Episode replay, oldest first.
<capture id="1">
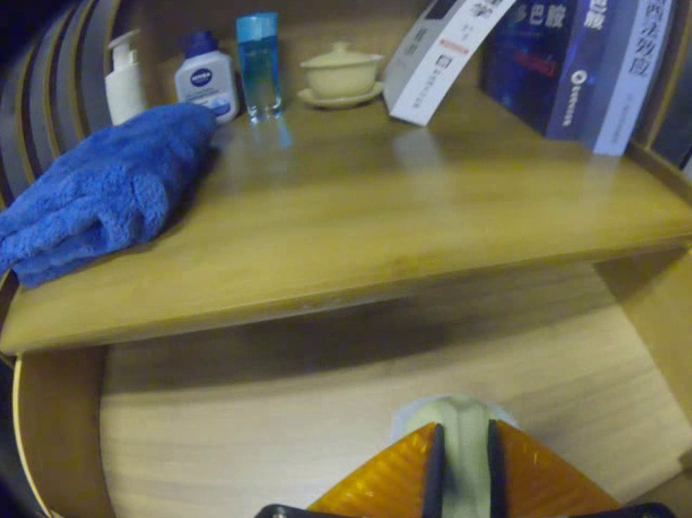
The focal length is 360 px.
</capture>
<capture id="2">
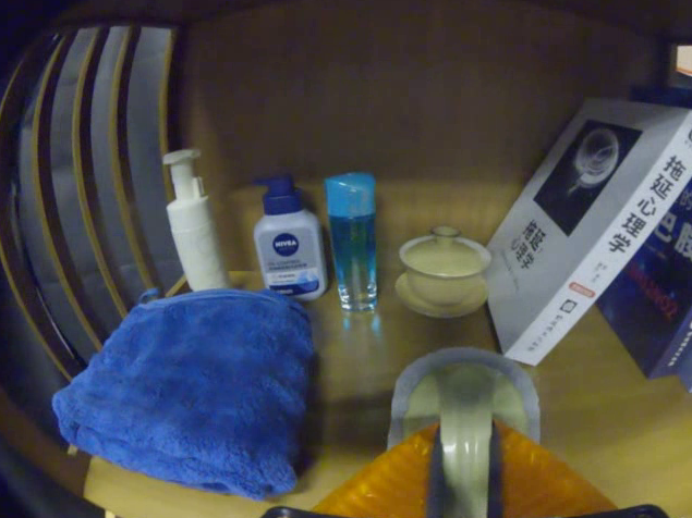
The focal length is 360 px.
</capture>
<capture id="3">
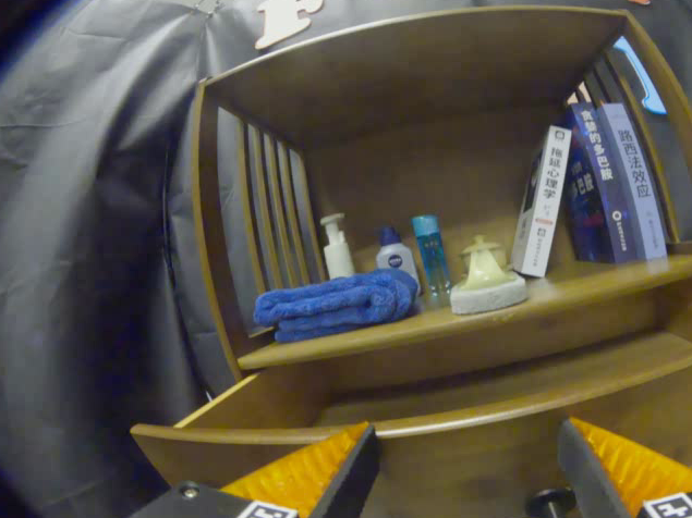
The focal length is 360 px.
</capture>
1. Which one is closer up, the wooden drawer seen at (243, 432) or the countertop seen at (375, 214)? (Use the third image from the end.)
The countertop, it seems.
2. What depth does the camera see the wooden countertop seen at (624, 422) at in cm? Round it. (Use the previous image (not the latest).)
17 centimeters or so.
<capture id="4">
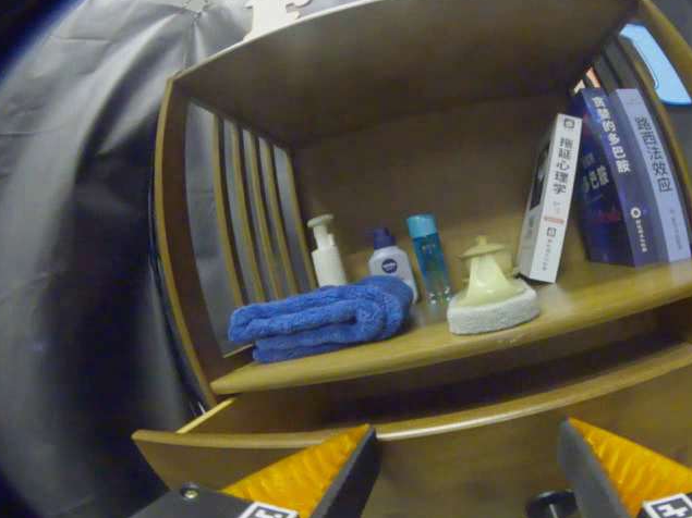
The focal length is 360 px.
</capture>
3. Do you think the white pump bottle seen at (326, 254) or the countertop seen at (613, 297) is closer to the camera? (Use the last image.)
The countertop, by the look of it.
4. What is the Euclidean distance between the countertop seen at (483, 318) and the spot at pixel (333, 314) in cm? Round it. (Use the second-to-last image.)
Looks like 16 centimeters.
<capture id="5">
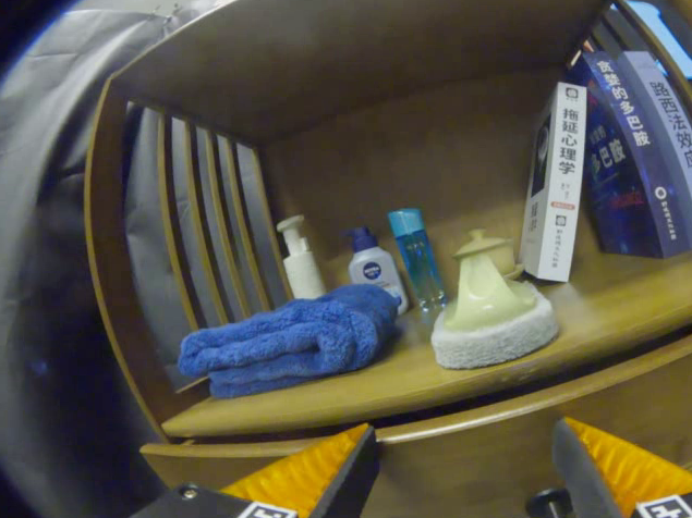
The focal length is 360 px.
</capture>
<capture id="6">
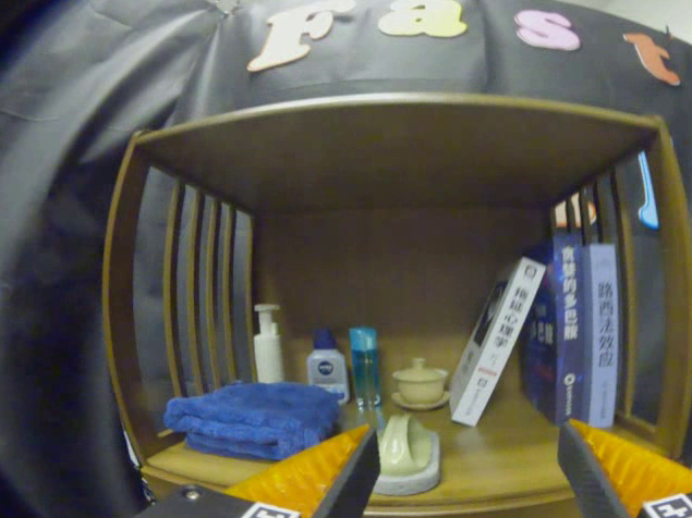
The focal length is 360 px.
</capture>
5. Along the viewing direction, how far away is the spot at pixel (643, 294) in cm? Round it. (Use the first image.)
The spot at pixel (643, 294) sits about 21 centimeters away.
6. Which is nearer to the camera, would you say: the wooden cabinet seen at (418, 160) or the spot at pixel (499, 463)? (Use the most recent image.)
Should be the spot at pixel (499, 463).
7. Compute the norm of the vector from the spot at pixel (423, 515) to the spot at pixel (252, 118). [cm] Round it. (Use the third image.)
I get 59 centimeters.
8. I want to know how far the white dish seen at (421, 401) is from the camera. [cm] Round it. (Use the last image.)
I'd estimate 46 centimeters.
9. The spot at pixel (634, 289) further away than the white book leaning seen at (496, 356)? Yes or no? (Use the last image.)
No.
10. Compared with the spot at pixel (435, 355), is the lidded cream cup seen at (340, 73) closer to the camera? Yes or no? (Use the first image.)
No.
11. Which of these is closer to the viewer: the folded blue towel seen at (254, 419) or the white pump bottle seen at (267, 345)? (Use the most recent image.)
The folded blue towel is nearer the lens.
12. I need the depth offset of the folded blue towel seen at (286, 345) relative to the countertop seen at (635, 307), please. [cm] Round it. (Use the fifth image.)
I'd say 8 centimeters.
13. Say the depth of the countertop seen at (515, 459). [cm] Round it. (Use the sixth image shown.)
I'd say 26 centimeters.
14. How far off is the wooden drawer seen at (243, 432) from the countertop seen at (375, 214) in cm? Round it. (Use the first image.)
It comes to 20 centimeters.
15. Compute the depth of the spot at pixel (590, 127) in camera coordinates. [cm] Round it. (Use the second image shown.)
25 centimeters.
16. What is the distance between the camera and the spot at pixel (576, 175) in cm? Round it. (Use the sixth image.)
The depth is 40 centimeters.
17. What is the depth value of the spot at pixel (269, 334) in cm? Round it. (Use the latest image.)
The camera is 55 centimeters from the spot at pixel (269, 334).
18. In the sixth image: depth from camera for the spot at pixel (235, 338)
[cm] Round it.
Maybe 55 centimeters.
